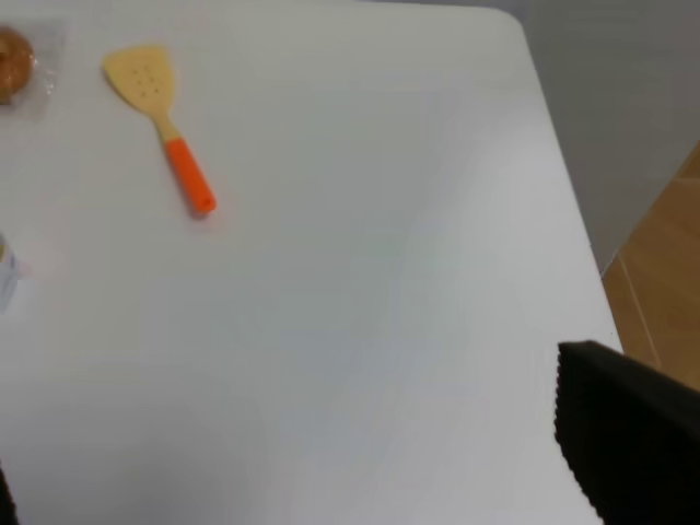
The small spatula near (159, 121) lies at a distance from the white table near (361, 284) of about 0.205 m.
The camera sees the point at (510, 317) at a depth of 0.394 m.
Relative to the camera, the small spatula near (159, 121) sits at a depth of 0.488 m.
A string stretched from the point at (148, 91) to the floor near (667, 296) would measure 1.141 m.
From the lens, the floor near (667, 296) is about 1.312 m away.
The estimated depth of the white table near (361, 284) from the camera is 0.406 m.
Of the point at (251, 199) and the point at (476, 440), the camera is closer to the point at (476, 440).
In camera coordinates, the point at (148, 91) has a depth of 0.505 m.
